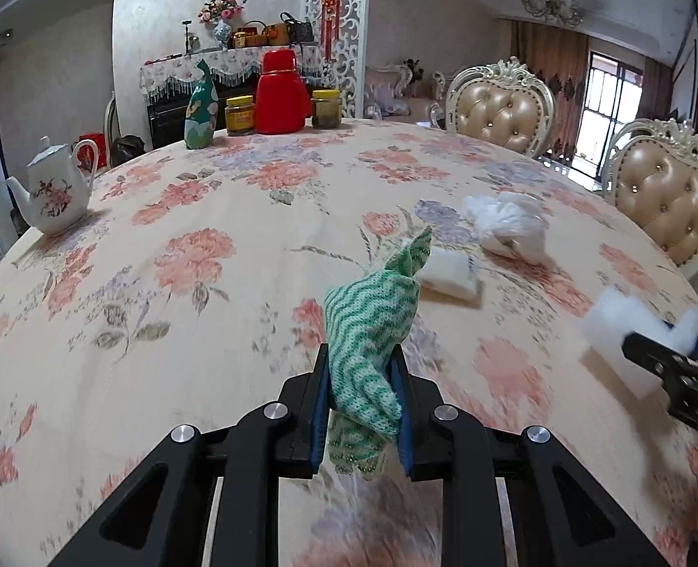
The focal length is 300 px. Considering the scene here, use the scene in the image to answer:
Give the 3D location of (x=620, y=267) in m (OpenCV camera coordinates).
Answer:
(0.367, -0.020, 0.287)

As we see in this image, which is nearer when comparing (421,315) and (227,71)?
(421,315)

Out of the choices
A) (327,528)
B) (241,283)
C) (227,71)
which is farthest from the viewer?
(227,71)

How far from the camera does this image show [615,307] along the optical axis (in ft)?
0.508

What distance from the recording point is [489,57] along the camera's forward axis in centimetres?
378.1

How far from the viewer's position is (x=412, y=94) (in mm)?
3137

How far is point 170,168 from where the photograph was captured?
524 mm

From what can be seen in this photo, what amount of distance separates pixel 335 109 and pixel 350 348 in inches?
31.71

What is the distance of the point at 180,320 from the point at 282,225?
0.161 meters

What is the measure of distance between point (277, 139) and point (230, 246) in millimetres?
478

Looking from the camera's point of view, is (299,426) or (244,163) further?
(244,163)

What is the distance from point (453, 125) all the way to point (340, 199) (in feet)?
3.803

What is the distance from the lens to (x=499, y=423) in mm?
153

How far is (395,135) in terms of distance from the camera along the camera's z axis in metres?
0.719

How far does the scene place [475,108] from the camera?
1109mm

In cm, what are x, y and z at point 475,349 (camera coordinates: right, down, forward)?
(8.9, 4.7, 19.9)

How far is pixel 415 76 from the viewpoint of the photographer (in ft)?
10.046
